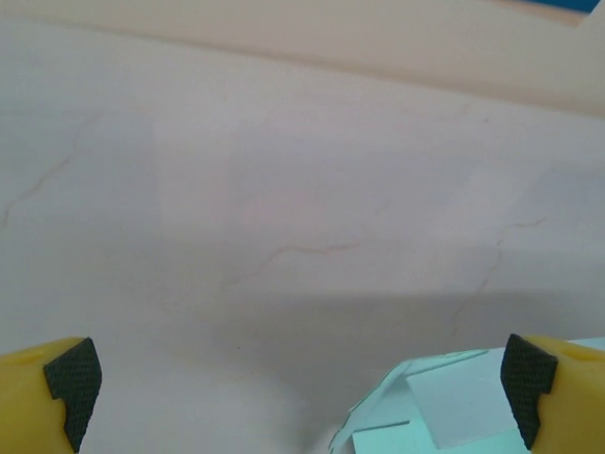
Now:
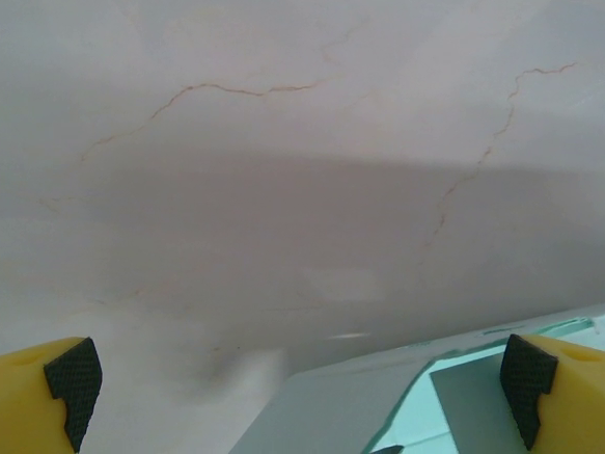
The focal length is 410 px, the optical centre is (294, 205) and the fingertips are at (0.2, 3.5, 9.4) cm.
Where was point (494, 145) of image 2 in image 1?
[490, 277]
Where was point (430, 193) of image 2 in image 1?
[443, 312]
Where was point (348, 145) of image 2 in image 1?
[381, 282]
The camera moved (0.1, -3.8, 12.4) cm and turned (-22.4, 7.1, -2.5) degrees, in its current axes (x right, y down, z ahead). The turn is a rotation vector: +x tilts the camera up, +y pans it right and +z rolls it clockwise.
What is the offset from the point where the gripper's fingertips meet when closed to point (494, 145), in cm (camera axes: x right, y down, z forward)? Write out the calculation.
In image 1: (490, 277)
Lens distortion: small
With the camera's turn undone = (490, 277) rotated by (22.4, -7.1, 2.5) degrees = (431, 122)
Shift in x = 431 - 494 = -63 px
Pixels from centre = 431 - 294 = 137 px
Depth = (focal length * move right - pixels from centre * move ahead) / shift = (410 * 0.1 - 137 * 12.4) / (-63) = (41 - 1698.8) / (-63) = -1657.8 / (-63) = 26.3 cm
Right of the camera ~ 13.0 cm
Down from the camera ~ -3.8 cm
From the fingertips = (right, down, depth) - fingertips = (13.0, -3.8, 26.3) - (0.2, 3.5, 9.4) = (12.8, -7.3, 16.9) cm
Between the fingers? no
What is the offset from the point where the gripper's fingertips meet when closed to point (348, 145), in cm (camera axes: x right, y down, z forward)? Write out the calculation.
In image 1: (381, 282)
Lens distortion: small
With the camera's turn undone = (381, 282) rotated by (22.4, -7.1, 2.5) degrees = (329, 122)
Shift in y = 122 - 145 = -23 px
Pixels from centre = 122 - 205 = -83 px
Depth = (focal length * move down - pixels from centre * move ahead) / shift = (410 * (-3.8) - (-83) * 12.4) / (-23) = (-1558 - (-1029.2)) / (-23) = -528.8 / (-23) = 23.0 cm
Right of the camera = (x - centre x) * depth / focal length = (348 - 294) * 23.0 / 410 = 3.0 cm
Down from the camera = (y - centre y) * depth / focal length = (145 - 205) * 23.0 / 410 = -3.4 cm
From the fingertips = (right, down, depth) - fingertips = (3.0, -3.4, 23.0) - (0.2, 3.5, 9.4) = (2.8, -6.9, 13.6) cm
Between the fingers? no
